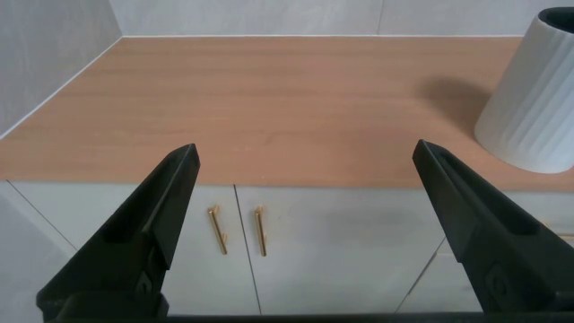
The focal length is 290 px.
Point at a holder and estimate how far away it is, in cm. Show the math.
Pixel: (529, 99)
Endpoints: (524, 36), (524, 169)
Size in the image = 169 - 36 = 133 px
True size ≈ 19.6 cm
Distance = focal length * true size / size in the image = 290 * 19.6 / 133 = 42.7 cm
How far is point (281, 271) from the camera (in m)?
0.73
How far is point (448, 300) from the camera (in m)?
0.86
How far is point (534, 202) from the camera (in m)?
0.49
